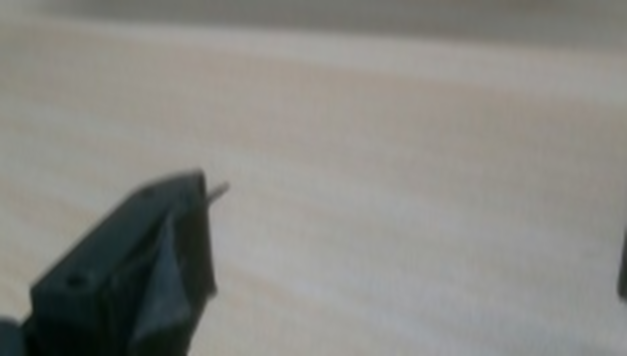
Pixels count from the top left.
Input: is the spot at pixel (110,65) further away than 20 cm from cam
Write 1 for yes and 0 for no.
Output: 1
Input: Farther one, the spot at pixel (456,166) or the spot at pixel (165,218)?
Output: The spot at pixel (456,166)
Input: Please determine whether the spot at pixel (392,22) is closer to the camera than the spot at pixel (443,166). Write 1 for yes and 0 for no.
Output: 0
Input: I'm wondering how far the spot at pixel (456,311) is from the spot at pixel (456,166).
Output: 4.4 cm
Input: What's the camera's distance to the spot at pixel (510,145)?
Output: 16.3 cm
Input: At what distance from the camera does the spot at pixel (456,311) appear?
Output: 14.4 cm
